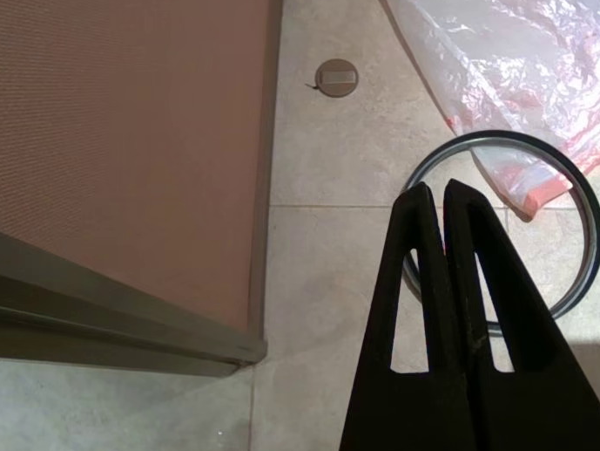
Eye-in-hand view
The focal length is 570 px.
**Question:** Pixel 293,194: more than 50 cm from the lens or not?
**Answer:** Yes.

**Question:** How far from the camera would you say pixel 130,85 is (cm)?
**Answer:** Approx. 32.5 cm.

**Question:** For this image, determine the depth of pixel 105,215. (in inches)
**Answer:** Approx. 11.8 in.

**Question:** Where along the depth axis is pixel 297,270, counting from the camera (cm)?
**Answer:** Approx. 71.9 cm.

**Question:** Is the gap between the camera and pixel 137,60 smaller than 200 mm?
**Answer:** No.

